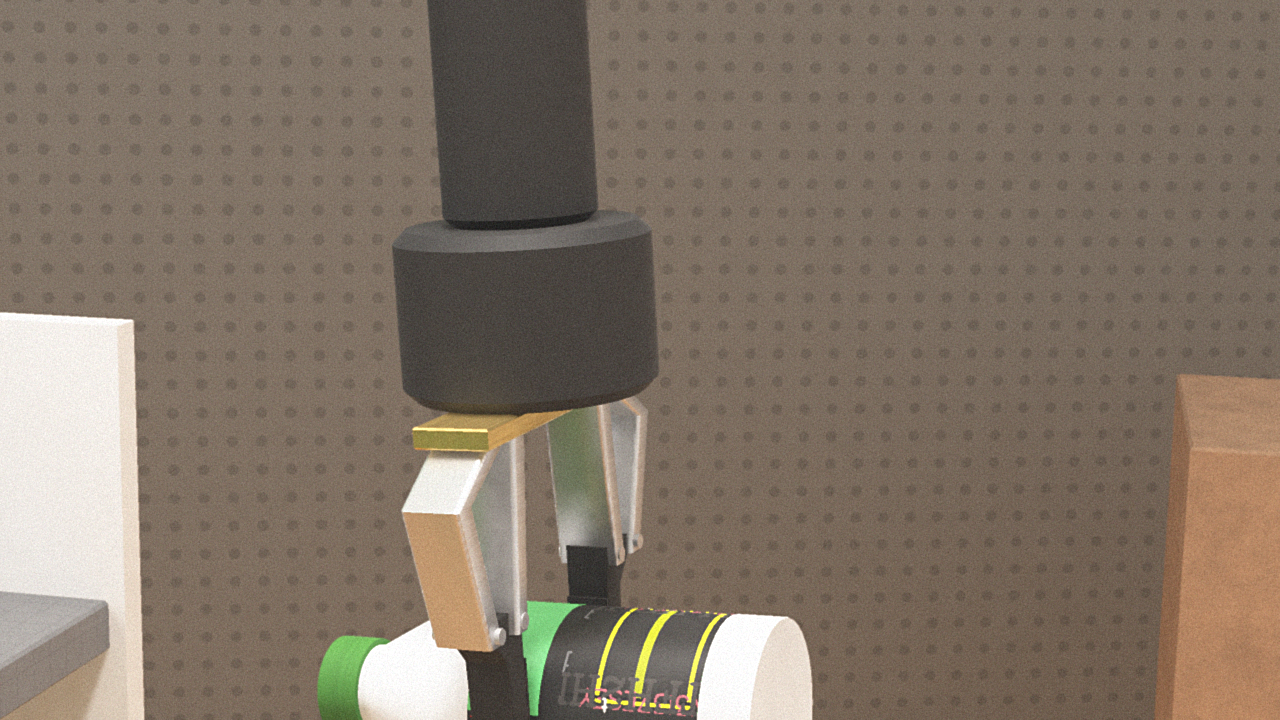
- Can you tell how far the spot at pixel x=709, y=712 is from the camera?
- 22.1 inches
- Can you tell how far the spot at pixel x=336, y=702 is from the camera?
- 24.4 inches
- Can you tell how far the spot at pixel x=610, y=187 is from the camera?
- 122.4 inches
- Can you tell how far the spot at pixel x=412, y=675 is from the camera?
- 23.6 inches
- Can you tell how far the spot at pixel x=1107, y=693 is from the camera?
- 132.0 inches
